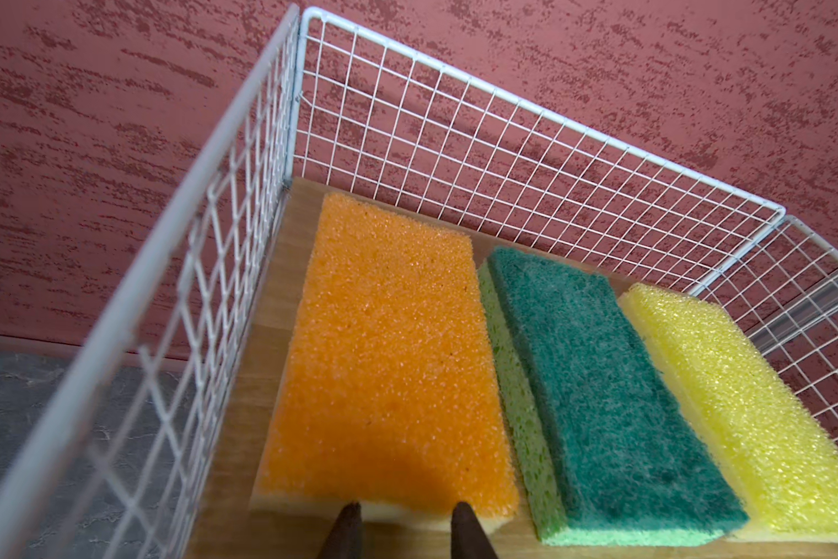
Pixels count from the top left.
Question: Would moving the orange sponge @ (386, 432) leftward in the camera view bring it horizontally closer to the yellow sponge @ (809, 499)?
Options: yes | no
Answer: no

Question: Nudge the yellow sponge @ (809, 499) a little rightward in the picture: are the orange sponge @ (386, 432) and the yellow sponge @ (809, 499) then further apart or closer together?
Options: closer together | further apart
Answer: further apart

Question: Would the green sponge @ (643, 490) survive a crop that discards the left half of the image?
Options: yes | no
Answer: yes

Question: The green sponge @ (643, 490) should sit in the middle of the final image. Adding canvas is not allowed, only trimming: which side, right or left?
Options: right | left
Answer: left

